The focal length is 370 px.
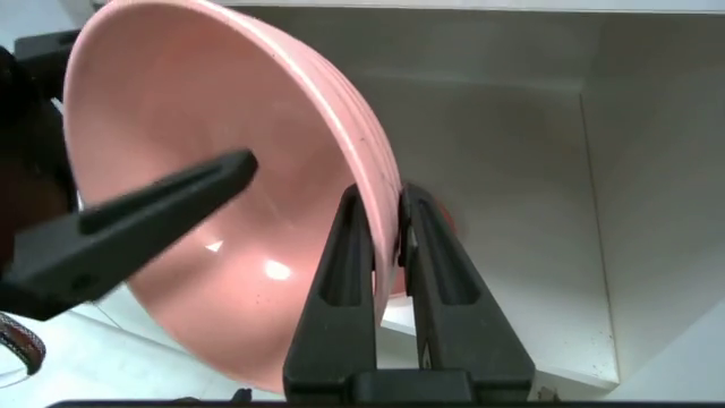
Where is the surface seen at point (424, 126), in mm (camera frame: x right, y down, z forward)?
(101, -126, 583)

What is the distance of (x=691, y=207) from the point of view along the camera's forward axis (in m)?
0.263

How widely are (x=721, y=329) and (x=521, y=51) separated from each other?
1.676 feet

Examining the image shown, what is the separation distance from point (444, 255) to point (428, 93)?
59.1 centimetres

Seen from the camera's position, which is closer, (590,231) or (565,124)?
(590,231)

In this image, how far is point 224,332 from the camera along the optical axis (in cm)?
16.1

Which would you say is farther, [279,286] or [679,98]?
[679,98]

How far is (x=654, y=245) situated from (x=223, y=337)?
1.112ft

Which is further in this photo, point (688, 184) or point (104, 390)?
point (104, 390)

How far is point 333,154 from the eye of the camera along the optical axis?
0.147 meters

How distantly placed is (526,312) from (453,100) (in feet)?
1.251

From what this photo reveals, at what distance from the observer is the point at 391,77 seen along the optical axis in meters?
0.677

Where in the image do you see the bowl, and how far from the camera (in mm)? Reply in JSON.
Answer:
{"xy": [204, 147], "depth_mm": 165}

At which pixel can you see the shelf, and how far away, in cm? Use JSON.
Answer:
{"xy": [555, 272], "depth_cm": 38.3}

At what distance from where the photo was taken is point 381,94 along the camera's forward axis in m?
0.649

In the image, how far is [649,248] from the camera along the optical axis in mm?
314

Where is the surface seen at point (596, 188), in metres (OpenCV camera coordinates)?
(0.295, -0.022, 0.459)

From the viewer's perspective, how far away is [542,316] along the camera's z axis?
35.6cm

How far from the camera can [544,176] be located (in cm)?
48.0
